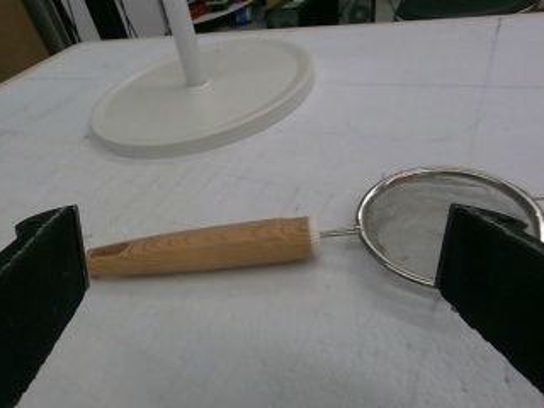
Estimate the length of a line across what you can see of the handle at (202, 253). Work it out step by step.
Actual size ≈ 1.9 cm
Edge pixels: (200, 229), (204, 269)
Size in pixels = √((204 − 200)² + (269 − 229)²) = 40 px
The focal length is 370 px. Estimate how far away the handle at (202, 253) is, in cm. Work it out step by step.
Depth = focal length × actual size / size in pixels = 370 × 1.9 / 40 = 17.6 cm
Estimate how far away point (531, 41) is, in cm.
27.5
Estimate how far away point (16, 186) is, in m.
0.296
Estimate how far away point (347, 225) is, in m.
0.181
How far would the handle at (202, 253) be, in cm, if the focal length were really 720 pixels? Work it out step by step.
Depth = focal length × actual size / size in pixels = 720 × 1.9 / 40 = 34.2 cm
